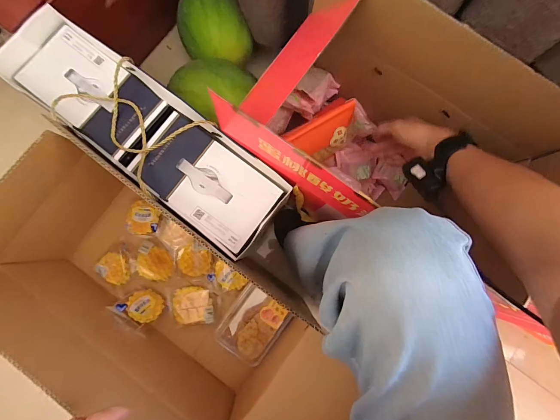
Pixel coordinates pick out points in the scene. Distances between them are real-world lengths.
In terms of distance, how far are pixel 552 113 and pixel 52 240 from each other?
903 mm

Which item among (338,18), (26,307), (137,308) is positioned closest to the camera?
(338,18)

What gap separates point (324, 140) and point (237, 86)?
0.670ft

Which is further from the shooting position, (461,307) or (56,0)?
(56,0)

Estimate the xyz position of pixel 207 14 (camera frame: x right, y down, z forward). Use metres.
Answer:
(-0.147, -0.398, 0.602)

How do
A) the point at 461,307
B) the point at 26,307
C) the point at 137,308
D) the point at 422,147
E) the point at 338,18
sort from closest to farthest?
the point at 461,307 → the point at 338,18 → the point at 422,147 → the point at 26,307 → the point at 137,308

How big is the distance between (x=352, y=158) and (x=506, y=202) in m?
0.418

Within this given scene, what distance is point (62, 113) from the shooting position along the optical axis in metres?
0.473

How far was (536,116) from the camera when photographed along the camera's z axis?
17.10 inches

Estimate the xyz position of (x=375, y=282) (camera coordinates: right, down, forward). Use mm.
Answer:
(68, 52, 213)

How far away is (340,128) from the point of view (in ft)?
1.944

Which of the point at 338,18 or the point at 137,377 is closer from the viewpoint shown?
the point at 338,18

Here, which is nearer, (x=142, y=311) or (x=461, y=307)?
(x=461, y=307)

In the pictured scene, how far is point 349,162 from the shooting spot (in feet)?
2.244

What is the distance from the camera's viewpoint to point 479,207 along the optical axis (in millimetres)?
324

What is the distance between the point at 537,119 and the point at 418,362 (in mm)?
428

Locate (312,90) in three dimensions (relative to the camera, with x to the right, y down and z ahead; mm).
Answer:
(61, -221, 547)

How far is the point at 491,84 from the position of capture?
47.4 centimetres

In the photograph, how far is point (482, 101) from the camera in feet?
1.639

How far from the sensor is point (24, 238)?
1.813ft

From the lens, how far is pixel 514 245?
28.2cm

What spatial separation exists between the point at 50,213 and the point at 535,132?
0.854 meters

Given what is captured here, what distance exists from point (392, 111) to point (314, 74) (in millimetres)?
169
